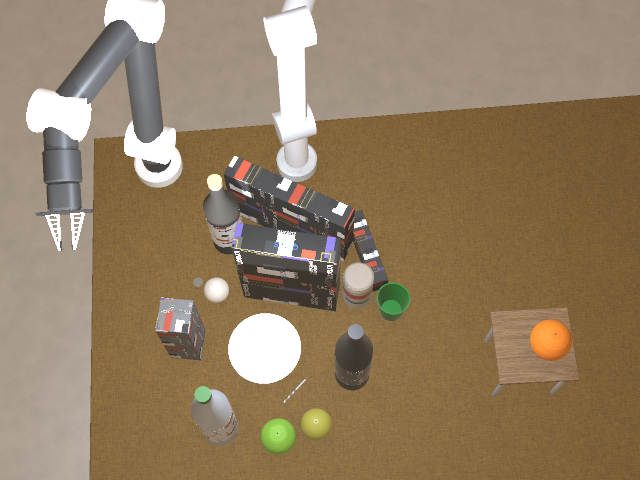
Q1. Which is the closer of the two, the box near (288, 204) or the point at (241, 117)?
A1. The box near (288, 204)

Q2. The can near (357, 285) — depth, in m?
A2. 1.9 m

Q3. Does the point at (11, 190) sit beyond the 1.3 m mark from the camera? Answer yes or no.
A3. Yes

